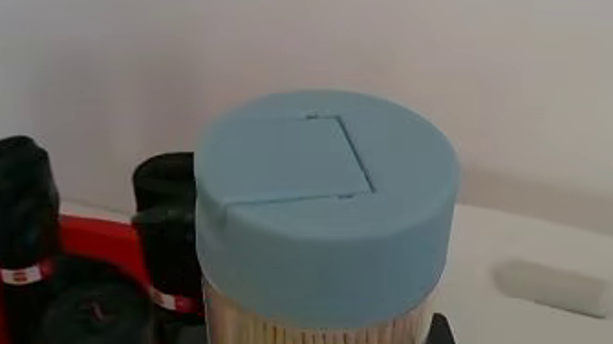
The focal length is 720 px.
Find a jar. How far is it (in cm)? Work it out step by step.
Pixel: (326, 187)
Opposite edges: (205, 294), (429, 294)
Size in pixels = 429 - 205 = 224 px
True size ≈ 3.9 cm
Depth = focal length · true size / size in pixels = 720 · 3.9 / 224 = 12.5 cm
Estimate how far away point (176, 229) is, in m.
0.359
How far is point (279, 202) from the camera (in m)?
0.113
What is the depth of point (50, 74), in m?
0.556
